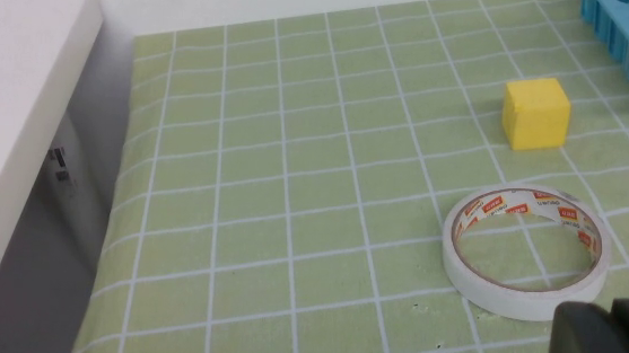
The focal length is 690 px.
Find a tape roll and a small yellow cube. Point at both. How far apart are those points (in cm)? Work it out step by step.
Tape roll: at (513, 302), depth ≈ 38.6 cm
Small yellow cube: at (535, 113), depth ≈ 49.1 cm
Difference in the image plane ≈ 12.4 cm
Depth difference = 49.1 − 38.6 = 10.5 cm
Straight-line distance = √(difference in the image plane² + depth difference²) = √(12.4² + 10.5²) = 16.2 cm
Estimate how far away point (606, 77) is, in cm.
57.9
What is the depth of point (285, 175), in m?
0.515
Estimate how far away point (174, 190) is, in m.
0.513
